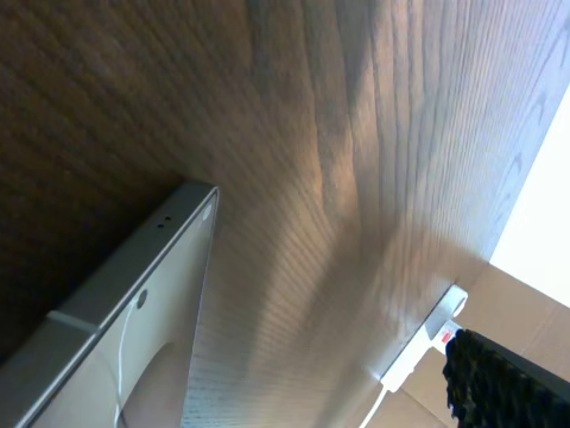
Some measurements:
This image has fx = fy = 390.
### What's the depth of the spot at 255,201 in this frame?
The spot at 255,201 is at a depth of 12.1 cm.

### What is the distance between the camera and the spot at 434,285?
From the lens, the spot at 434,285 is about 52.6 cm away.

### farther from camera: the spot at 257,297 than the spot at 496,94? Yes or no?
no

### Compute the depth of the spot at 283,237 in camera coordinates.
The camera sees the spot at 283,237 at a depth of 14.7 cm.

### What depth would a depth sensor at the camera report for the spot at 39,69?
The scene depth at the spot at 39,69 is 5.8 cm.

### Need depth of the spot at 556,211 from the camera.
From the lens, the spot at 556,211 is about 69.5 cm away.

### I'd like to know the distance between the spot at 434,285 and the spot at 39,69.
Straight-line distance, the spot at 434,285 to the spot at 39,69: 53.7 cm.

